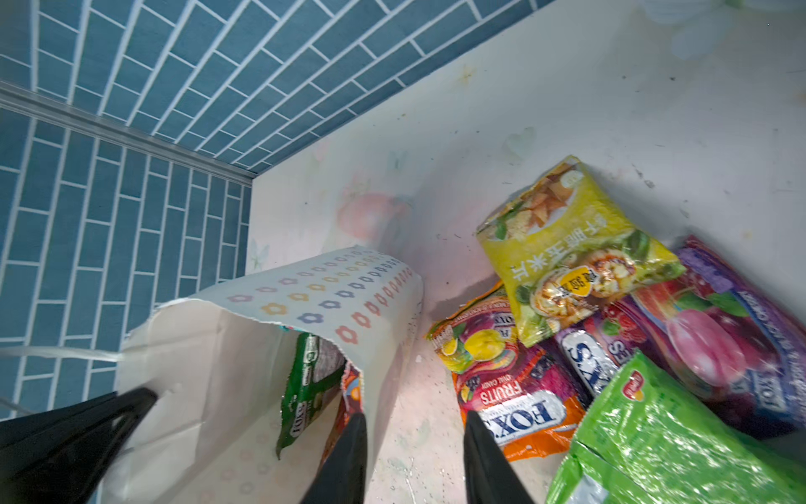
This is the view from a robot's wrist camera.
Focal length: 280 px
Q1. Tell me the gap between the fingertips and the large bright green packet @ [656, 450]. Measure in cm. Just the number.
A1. 22.0

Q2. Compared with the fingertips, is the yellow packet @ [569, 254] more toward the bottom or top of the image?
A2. top

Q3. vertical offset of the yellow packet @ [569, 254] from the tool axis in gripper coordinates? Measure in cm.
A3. 2.0 down

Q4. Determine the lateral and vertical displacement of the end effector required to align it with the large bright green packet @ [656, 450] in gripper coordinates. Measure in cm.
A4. 17.8 right and 11.4 down

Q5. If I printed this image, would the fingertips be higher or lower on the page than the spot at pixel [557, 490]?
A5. higher

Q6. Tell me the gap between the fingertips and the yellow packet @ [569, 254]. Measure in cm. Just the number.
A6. 22.4

